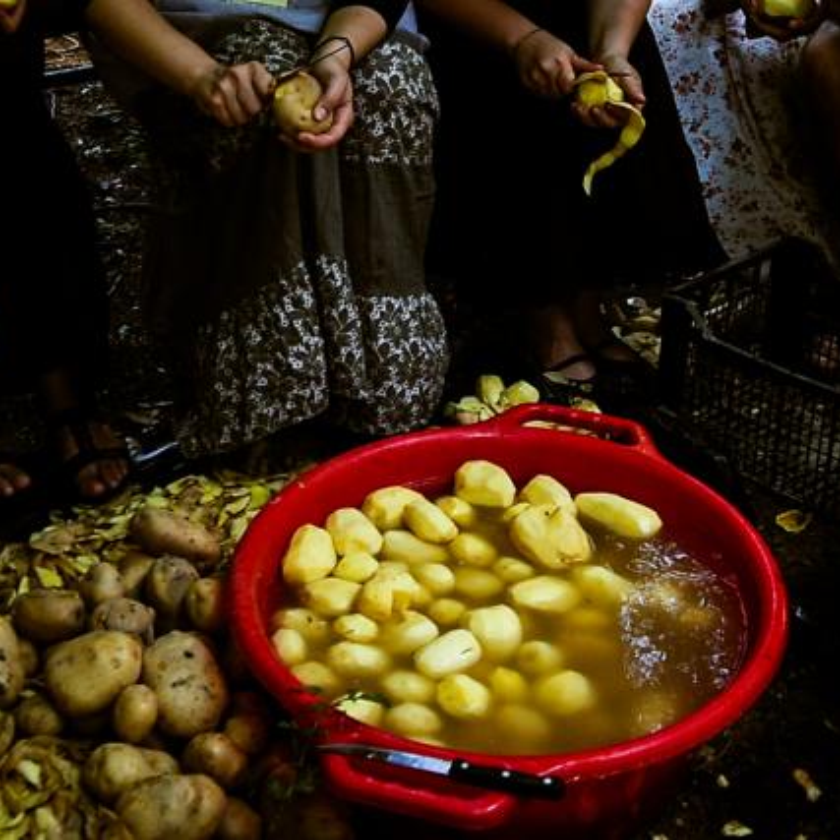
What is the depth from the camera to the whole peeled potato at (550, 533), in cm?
197.7
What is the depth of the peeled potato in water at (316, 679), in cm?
170.6
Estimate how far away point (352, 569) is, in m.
1.896
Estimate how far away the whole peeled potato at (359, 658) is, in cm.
174.5
